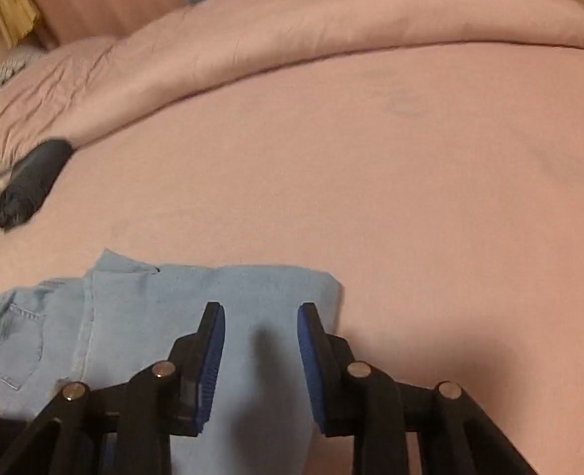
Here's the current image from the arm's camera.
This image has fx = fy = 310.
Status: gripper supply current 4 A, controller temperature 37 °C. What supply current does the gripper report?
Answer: 4 A
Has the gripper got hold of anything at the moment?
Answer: No, its two dark fingers are open and nothing appears to be gripped between them.
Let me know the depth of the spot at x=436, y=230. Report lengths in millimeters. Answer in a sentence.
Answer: From the lens, the spot at x=436, y=230 is about 211 millimeters away.
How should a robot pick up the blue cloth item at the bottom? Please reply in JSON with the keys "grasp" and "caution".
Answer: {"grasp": "pinch a folded edge between the fingers and lift slowly", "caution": "avoid catching the sheet underneath"}
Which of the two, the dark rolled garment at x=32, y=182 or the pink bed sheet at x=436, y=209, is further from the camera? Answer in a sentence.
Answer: Of the dark rolled garment at x=32, y=182 and the pink bed sheet at x=436, y=209, the one farther from the camera is the dark rolled garment.
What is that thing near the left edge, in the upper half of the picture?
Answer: It is a dark, rolled-up item that looks like fabric.
